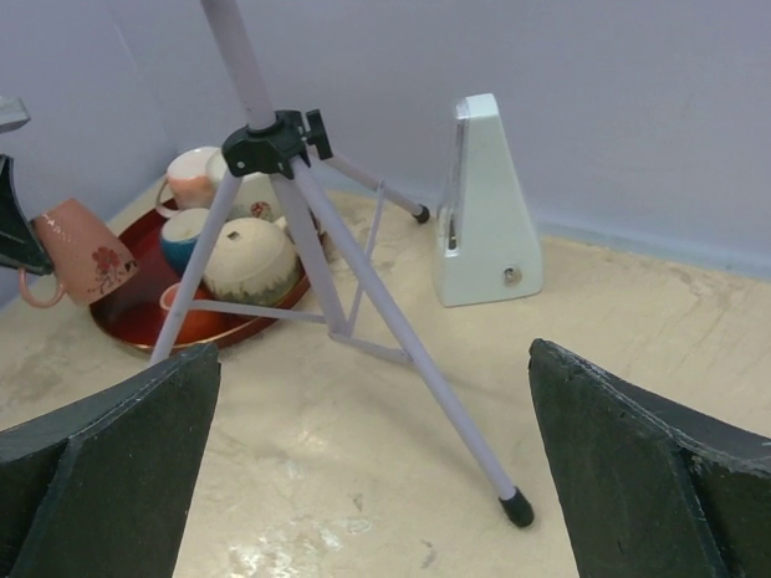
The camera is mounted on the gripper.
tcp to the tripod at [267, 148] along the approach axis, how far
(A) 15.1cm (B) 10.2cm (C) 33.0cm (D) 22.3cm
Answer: (D) 22.3cm
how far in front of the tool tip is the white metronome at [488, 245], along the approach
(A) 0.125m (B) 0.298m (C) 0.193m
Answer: (B) 0.298m
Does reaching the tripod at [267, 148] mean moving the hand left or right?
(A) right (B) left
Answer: (B) left
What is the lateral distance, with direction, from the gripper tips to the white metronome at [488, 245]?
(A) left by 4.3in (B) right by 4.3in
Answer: (B) right by 4.3in
